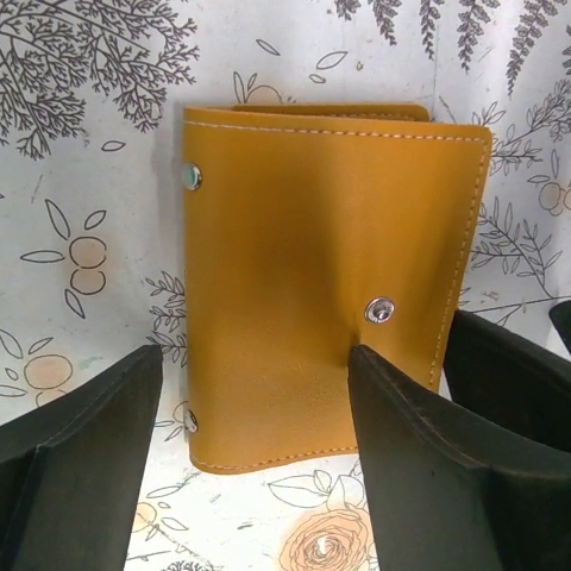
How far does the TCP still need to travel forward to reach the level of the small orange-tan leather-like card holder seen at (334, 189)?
1.8 cm
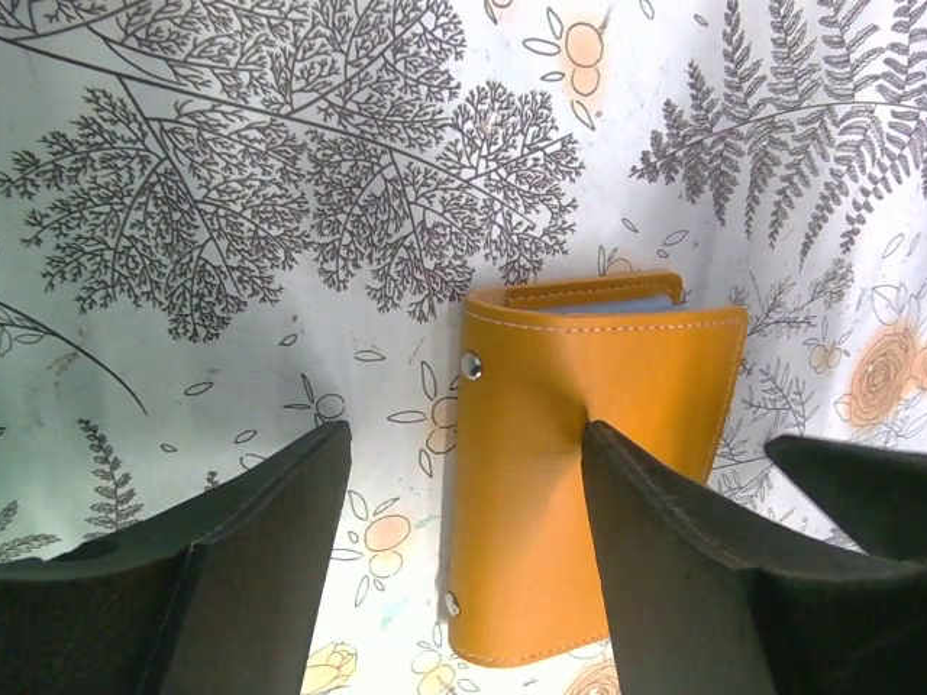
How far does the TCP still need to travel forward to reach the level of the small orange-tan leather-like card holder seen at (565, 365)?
1.0 cm
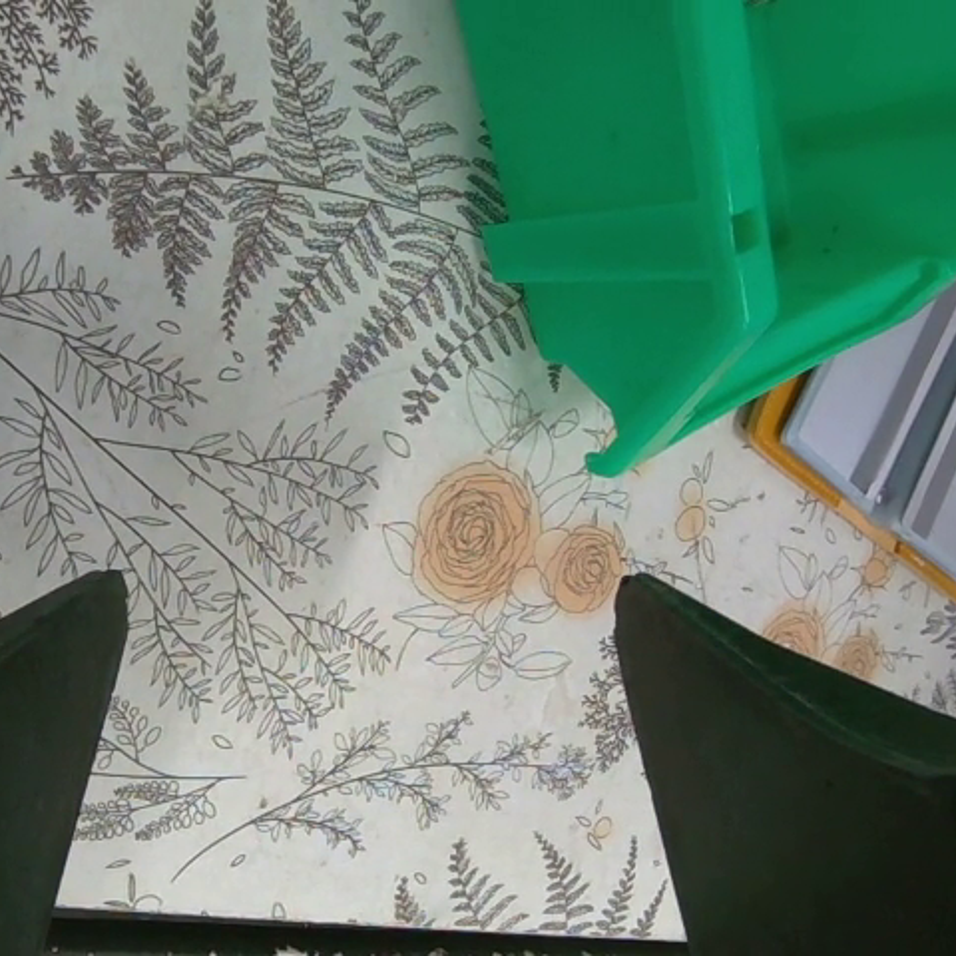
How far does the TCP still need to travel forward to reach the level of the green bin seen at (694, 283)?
4.9 cm
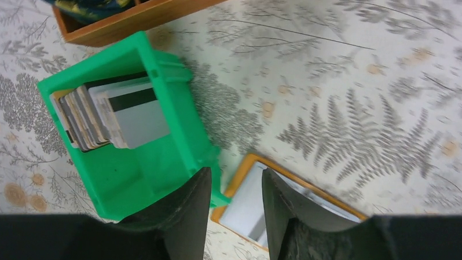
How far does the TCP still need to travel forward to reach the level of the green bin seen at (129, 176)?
8.0 cm
